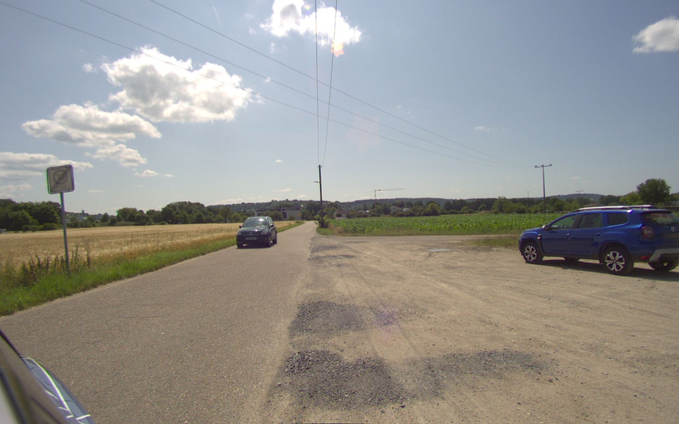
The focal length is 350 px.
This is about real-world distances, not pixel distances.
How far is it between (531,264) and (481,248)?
498 cm

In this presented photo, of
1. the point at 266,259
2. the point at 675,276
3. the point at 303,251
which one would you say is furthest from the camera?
the point at 303,251

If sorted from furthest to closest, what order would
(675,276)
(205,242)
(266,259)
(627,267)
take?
(205,242), (266,259), (627,267), (675,276)

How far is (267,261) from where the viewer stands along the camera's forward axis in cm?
1243

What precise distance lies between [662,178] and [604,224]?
87694mm

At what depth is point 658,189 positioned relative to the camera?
72869 millimetres

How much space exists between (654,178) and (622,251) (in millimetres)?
87709

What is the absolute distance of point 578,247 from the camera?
9.78 meters

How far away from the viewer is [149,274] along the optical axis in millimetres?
10179

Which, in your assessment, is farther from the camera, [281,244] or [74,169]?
[281,244]

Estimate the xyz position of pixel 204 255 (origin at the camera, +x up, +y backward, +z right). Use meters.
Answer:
(-1.88, -15.37, -5.63)

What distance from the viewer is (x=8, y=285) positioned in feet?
23.6

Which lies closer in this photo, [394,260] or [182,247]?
[394,260]

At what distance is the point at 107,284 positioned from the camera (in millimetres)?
8379

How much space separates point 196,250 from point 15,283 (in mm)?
8508

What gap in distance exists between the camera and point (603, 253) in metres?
8.96

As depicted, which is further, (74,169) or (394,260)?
(394,260)

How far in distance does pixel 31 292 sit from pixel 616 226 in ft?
43.1

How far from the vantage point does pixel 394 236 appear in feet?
81.6

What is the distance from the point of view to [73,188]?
8.71 meters

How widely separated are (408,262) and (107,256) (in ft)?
33.1

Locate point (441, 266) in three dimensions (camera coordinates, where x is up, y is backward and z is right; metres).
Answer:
(-1.62, -10.57, 3.21)

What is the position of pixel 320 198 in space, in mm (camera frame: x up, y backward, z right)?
(1609, -46564, -1740)
